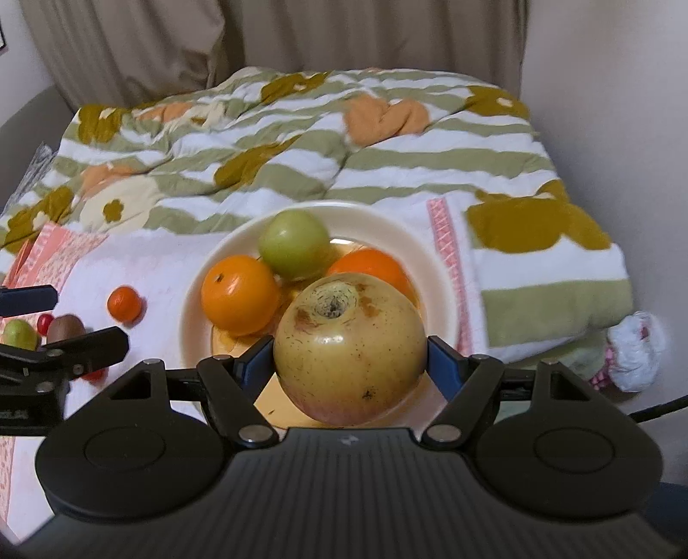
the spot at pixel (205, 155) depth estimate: 28.9in
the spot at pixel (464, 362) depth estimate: 3.8in
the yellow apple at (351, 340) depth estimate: 4.2in
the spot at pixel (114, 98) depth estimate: 43.2in
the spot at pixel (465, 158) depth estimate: 24.8in
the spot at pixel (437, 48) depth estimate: 40.9in
